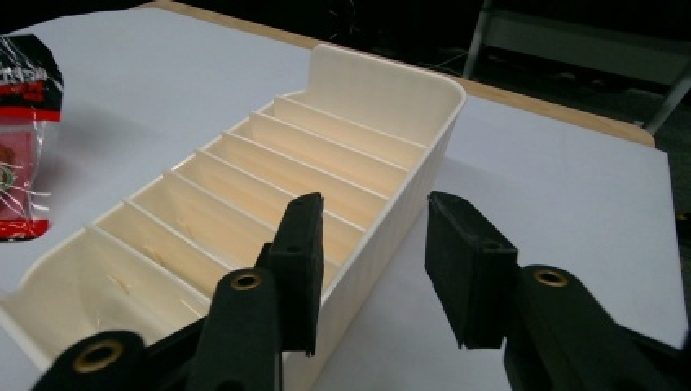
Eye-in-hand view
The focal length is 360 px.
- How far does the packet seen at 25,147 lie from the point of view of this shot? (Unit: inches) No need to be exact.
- Roughly 10in.
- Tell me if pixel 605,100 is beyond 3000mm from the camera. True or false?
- False.
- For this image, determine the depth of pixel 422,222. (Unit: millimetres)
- Roughly 263mm.
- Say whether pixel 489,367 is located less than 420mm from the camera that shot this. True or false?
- True.
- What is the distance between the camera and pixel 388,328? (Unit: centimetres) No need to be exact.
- Roughly 21cm.
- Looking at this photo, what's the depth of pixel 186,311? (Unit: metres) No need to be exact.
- Roughly 0.17m.
